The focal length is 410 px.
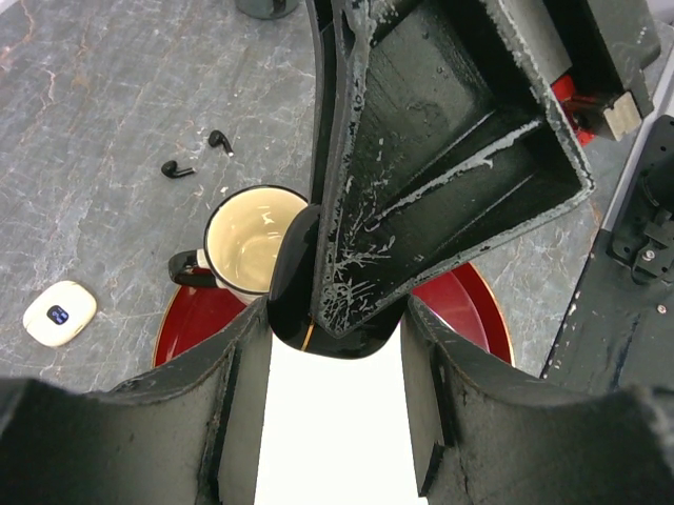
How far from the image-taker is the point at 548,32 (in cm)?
9.2

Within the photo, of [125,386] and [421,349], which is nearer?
[125,386]

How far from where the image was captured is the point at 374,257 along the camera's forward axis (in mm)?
113

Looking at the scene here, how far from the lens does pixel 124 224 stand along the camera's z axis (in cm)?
39.7

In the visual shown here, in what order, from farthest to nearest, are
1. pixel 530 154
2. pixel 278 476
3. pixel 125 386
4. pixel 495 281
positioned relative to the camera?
pixel 495 281
pixel 278 476
pixel 530 154
pixel 125 386

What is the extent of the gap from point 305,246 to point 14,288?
15.01 inches

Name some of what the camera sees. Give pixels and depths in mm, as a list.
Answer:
- white closed case (59, 311): 344 mm

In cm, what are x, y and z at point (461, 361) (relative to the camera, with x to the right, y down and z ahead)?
(2.6, 2.3, 8.9)

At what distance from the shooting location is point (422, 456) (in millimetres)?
107

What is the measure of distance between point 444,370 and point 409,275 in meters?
0.036

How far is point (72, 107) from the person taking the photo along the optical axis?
0.436 meters

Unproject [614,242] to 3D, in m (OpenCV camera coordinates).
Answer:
(0.274, -0.012, 0.412)

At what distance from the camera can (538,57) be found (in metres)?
0.094

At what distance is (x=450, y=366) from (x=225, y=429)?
0.048 m

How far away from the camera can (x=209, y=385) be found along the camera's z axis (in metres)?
0.075

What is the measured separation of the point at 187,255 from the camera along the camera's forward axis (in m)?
0.311

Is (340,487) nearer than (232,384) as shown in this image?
No

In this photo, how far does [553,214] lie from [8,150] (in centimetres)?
51.2
